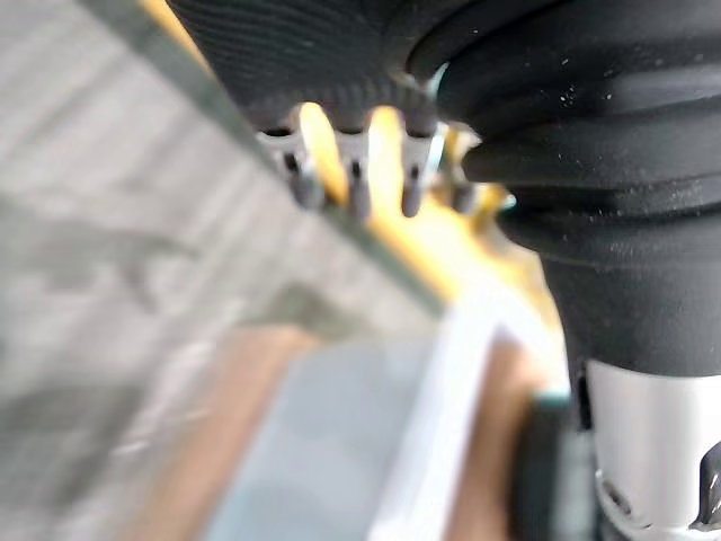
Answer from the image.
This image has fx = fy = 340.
Q1. Verify: the point at (x=381, y=507) has smaller depth from the camera than the point at (x=432, y=56). Yes or no?
A1. no

Q2. Distance from the point at (x=115, y=324) to the point at (x=287, y=425) (metres)?
A2. 0.301

Q3. Estimate the camera's range to the point at (x=115, y=324). In metres, please.
A3. 0.479

Q4. For this image, is the point at (x=528, y=20) less than 0.04 m away from the camera? Yes or no?
A4. no

Q5. Distance of the point at (x=590, y=387) from the lens (metres)?
A5. 0.117

Q6. Report the point-to-point distance between the point at (x=528, y=20) and the point at (x=17, y=82). In metres, please.
A6. 0.630

Q7. At what distance from the camera does the point at (x=17, y=82) appear (metres)?
A7. 0.422

Q8. The point at (x=287, y=425) closer than 0.5 m to the lens? Yes or no?
A8. yes

